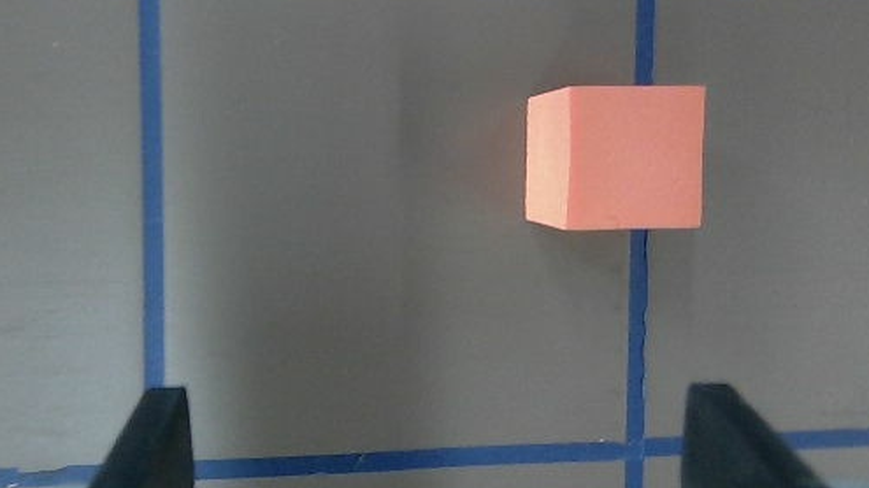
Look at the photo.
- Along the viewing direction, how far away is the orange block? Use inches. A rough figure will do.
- roughly 14 in
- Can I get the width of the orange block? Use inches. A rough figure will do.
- roughly 3 in
